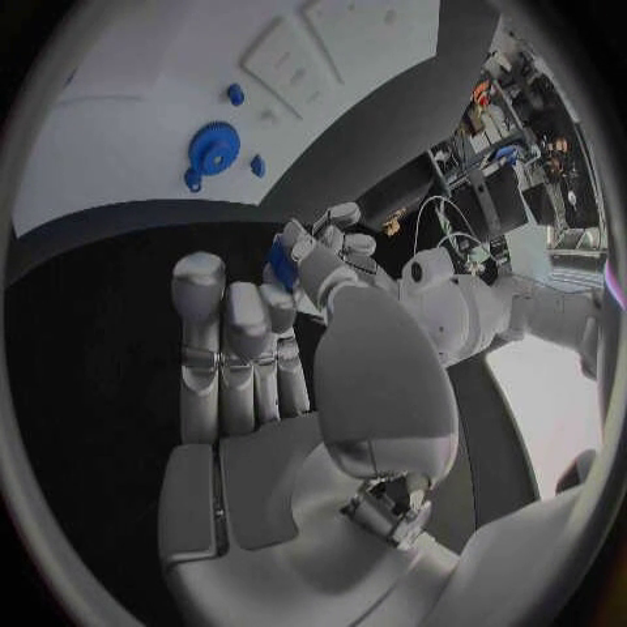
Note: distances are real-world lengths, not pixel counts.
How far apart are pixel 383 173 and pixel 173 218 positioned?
58.7cm

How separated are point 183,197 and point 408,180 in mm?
1358

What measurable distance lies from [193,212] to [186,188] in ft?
0.208

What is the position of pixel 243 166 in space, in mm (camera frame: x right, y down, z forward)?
(-95, -173, 214)

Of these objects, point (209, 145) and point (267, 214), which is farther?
point (267, 214)

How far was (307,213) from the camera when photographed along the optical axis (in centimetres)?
52.8

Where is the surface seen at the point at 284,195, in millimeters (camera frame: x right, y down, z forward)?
(-55, -213, 360)

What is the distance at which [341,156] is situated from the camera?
31.4 centimetres

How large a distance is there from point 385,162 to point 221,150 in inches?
18.50

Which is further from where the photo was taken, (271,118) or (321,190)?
(321,190)

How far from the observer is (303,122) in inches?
7.48

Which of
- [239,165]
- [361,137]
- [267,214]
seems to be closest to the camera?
[239,165]

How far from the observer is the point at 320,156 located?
11.38 inches

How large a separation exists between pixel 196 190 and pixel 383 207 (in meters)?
1.390

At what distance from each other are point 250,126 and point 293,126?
64mm

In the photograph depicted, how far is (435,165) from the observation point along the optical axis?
0.734m

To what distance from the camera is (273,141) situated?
200mm

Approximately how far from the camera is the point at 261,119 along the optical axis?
158 millimetres

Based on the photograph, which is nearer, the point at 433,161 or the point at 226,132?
the point at 226,132

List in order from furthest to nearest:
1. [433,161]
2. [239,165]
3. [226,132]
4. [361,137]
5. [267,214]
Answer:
1. [433,161]
2. [267,214]
3. [361,137]
4. [239,165]
5. [226,132]

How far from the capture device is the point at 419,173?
0.919 metres

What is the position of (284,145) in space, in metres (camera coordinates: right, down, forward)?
(-0.036, -0.202, 0.217)

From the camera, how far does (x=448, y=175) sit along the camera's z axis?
702 millimetres
